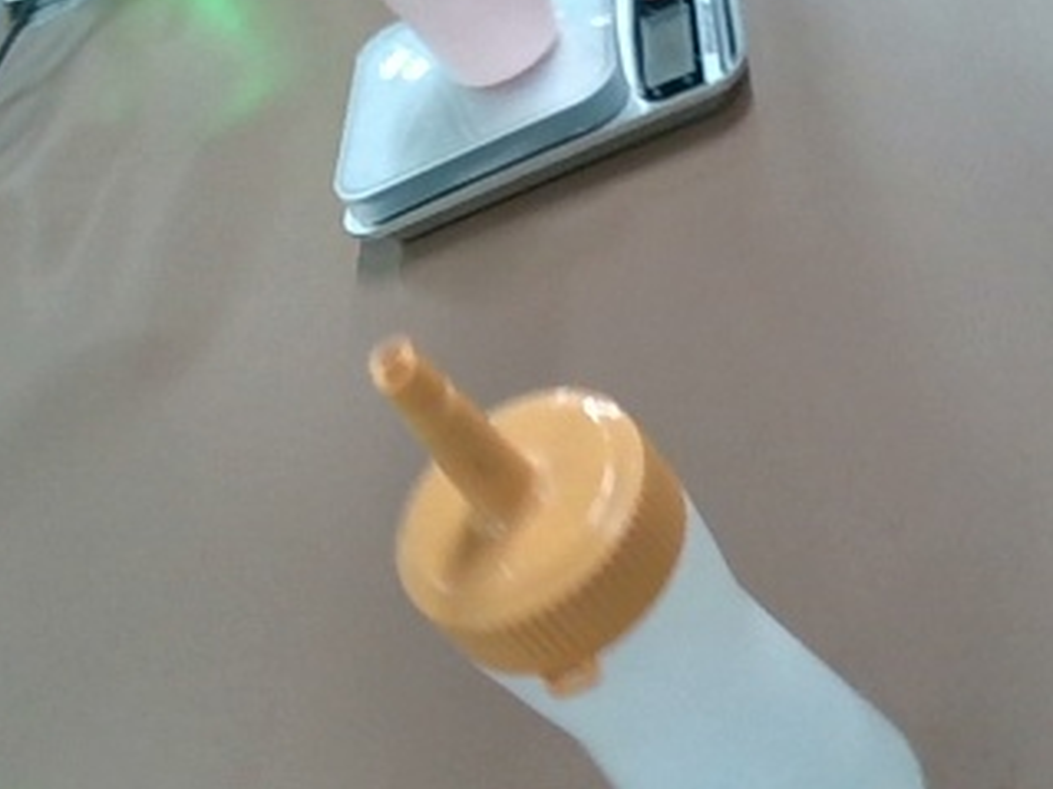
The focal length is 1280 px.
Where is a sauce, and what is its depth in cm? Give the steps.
Location: (661, 675)
Endpoints: (542, 711), (717, 550)
Apparent size = sqrt((717 - 542)**2 + (711 - 550)**2) = 238 px
True size ~ 4.5 cm
Distance = focal length * true size / apparent size = 1280 * 4.5 / 238 = 24.2 cm
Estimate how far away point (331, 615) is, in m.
0.476
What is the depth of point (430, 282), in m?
0.575
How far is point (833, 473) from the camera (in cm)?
41.1
